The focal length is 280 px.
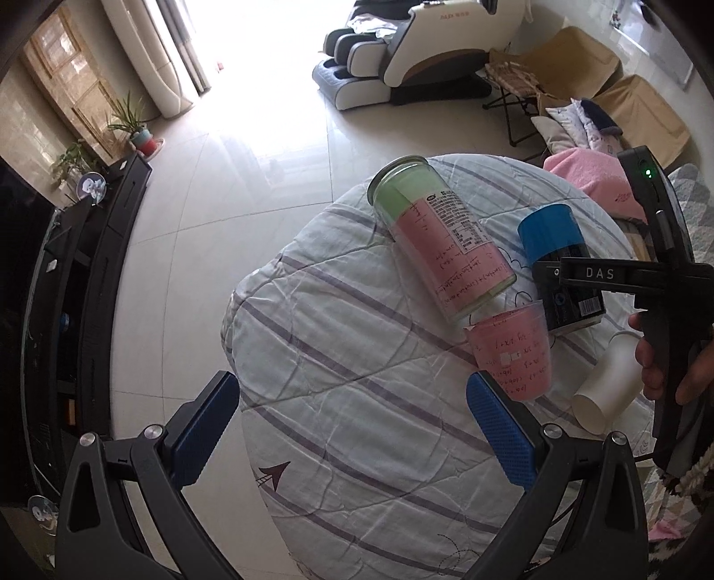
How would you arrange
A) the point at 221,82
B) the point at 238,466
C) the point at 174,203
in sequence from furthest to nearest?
the point at 221,82, the point at 174,203, the point at 238,466

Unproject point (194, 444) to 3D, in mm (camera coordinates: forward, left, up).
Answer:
(68, 50, -49)

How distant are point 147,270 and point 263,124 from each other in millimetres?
1073

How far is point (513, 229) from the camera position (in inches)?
9.89

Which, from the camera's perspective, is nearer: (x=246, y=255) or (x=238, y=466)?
(x=238, y=466)

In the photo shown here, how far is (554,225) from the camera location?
19.1 centimetres

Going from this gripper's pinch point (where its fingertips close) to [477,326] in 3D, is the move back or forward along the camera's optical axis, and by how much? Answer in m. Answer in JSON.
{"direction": "forward", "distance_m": 0.049}

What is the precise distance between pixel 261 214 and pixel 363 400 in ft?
3.646

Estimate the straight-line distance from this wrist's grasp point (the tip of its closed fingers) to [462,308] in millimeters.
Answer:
99

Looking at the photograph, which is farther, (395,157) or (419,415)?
(395,157)

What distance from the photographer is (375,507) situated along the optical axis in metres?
0.176

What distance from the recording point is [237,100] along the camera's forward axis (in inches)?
60.15

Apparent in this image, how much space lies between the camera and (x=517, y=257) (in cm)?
24.1

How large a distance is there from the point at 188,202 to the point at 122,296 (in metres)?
0.609

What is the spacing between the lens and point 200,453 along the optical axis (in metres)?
0.071

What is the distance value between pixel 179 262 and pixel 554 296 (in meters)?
1.331

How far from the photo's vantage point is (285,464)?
0.630 feet

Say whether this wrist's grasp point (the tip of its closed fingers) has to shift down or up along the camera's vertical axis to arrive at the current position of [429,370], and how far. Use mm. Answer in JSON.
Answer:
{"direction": "down", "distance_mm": 29}

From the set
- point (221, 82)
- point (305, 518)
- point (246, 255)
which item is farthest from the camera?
point (221, 82)

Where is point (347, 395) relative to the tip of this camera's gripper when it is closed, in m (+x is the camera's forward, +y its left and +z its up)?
(0.079, 0.002, -0.047)

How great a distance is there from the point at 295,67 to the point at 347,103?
0.911 metres

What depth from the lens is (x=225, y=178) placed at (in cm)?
124.4

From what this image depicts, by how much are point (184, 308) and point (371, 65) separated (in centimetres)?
152.0

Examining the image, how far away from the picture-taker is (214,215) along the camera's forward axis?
3.821ft

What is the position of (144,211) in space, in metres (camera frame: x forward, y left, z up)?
(1.223, 1.202, 0.478)

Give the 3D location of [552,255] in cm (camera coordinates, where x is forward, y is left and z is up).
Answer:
(19.1, -17.6, 3.3)
